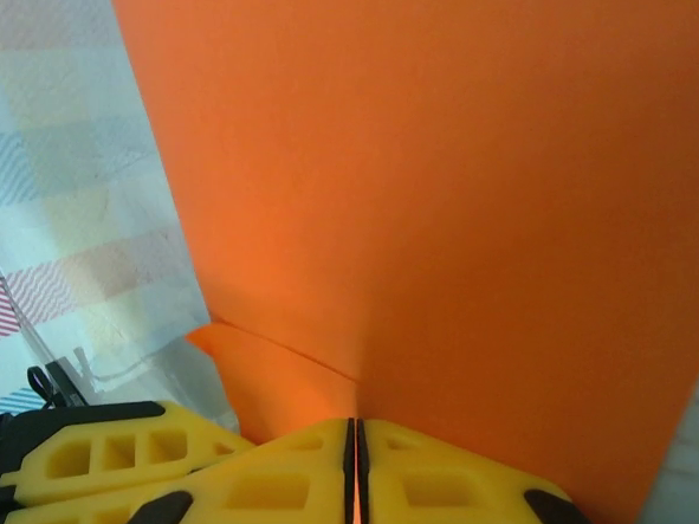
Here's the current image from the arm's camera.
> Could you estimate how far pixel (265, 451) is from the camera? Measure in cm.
Approximately 7.5 cm.
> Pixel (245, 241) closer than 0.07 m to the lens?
No.
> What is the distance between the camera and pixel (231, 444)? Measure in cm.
Approximately 13.0 cm.
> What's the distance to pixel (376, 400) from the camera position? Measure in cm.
Approximately 8.7 cm.
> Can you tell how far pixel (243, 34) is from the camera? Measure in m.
Approximately 0.077 m.
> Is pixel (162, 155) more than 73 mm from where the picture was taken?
Yes.
